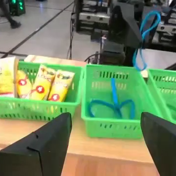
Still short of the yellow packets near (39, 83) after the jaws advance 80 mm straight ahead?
yes
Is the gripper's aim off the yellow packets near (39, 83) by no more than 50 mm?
no
